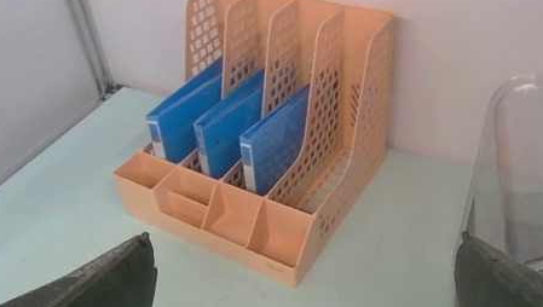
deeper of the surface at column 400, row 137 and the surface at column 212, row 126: the surface at column 400, row 137
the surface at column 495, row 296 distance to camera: 111mm
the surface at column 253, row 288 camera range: 738mm
